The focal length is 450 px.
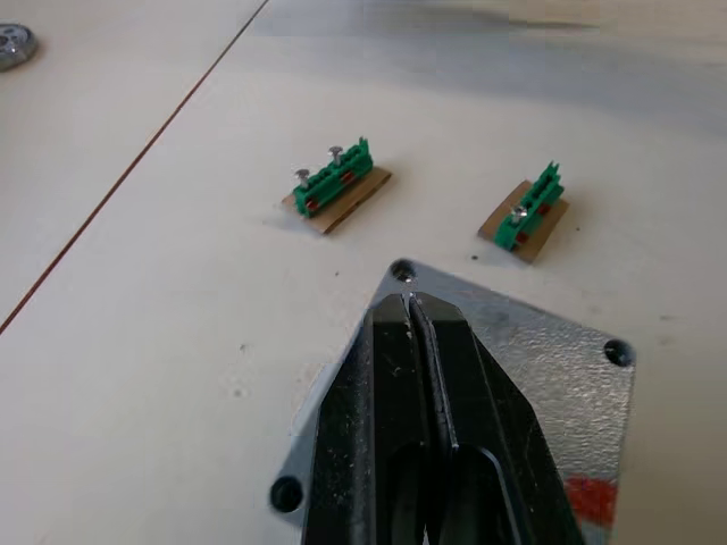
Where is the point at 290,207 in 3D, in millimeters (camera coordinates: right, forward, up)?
(-36, 219, 32)

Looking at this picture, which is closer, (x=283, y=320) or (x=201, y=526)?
(x=201, y=526)

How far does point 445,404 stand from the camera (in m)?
0.063

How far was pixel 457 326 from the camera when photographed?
0.250 ft

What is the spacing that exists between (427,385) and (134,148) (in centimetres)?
24.2

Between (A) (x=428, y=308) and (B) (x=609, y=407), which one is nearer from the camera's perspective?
(A) (x=428, y=308)

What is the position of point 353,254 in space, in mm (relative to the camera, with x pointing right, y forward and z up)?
(-4, 207, 8)

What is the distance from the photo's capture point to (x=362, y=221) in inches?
8.54

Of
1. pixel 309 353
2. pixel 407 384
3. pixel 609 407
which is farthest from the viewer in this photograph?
pixel 309 353

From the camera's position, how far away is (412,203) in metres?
0.223

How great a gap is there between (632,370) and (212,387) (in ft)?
0.460

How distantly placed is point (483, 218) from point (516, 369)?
0.114m

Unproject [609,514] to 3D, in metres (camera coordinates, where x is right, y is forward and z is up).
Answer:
(0.055, 0.098, -0.054)

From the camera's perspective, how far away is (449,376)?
0.218ft

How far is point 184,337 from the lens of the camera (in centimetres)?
18.2

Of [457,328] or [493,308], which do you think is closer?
[457,328]

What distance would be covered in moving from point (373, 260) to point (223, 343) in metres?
0.074

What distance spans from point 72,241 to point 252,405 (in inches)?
4.94

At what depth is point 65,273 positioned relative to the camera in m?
0.201

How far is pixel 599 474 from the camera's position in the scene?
0.102m

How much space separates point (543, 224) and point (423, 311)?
0.496 ft

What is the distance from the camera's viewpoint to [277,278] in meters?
0.199

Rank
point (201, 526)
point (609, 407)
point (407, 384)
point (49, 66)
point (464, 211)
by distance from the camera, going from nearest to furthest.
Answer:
point (407, 384) → point (609, 407) → point (201, 526) → point (464, 211) → point (49, 66)
